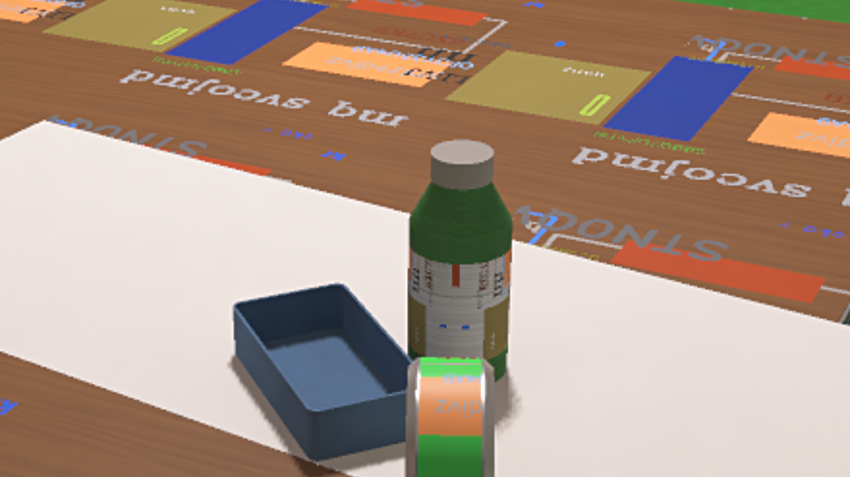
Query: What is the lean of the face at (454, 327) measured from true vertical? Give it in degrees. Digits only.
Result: 0
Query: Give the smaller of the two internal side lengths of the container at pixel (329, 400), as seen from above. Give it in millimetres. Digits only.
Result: 59
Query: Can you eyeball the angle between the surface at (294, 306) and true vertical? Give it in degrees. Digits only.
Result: 0
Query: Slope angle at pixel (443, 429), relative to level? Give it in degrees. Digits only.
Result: 41
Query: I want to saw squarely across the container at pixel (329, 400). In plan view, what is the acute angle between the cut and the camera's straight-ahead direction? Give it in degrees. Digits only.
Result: 66
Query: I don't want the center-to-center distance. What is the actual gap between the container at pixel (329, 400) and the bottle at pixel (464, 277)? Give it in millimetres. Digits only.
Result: 13
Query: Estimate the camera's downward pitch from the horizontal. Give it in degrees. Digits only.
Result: 26
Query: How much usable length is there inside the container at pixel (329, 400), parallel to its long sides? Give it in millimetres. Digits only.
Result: 113
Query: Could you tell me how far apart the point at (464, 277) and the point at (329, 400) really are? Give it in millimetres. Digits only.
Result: 90
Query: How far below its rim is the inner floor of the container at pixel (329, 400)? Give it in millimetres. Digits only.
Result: 26
